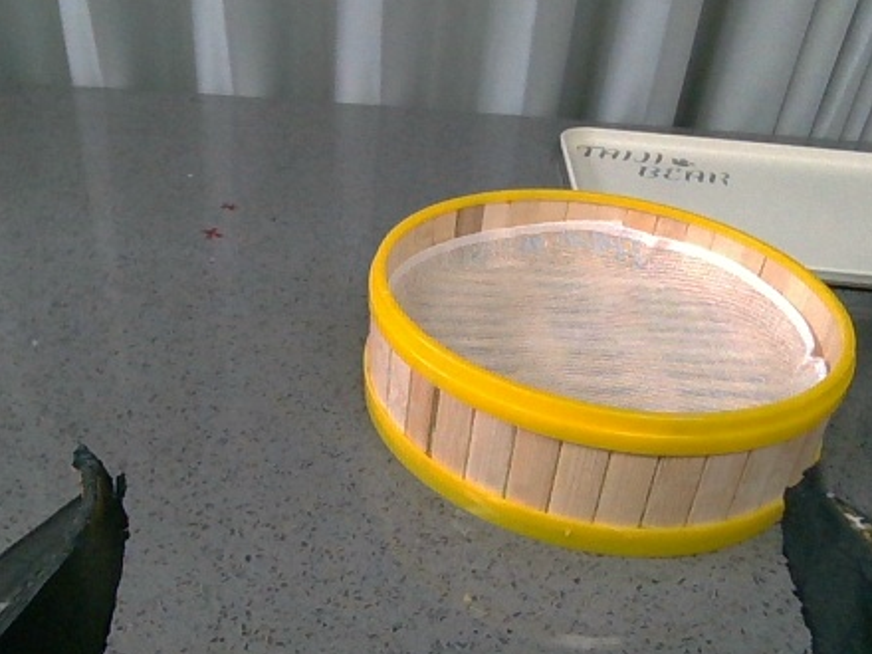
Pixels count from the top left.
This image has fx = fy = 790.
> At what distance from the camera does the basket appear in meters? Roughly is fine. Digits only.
0.30
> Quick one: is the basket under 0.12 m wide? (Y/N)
N
